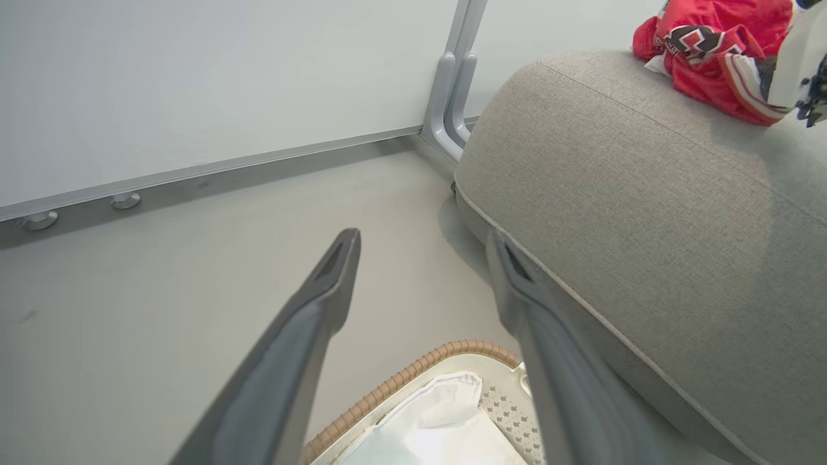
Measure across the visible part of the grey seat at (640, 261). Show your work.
Physical size ≈ 42.0 cm
Edges: (640, 62), (640, 395)
Size in the image = 395 − 62 = 333 px
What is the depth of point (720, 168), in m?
0.281
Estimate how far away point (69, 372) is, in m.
0.305
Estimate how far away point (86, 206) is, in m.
0.445
